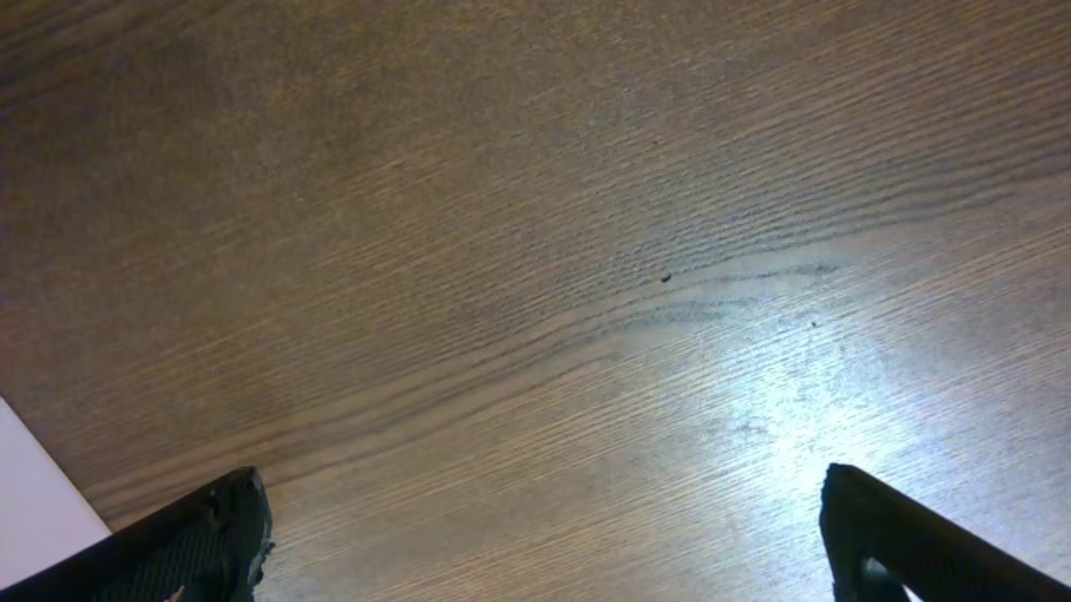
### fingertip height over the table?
0.123 meters

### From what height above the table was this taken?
0.204 meters

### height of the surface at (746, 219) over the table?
0.000 meters

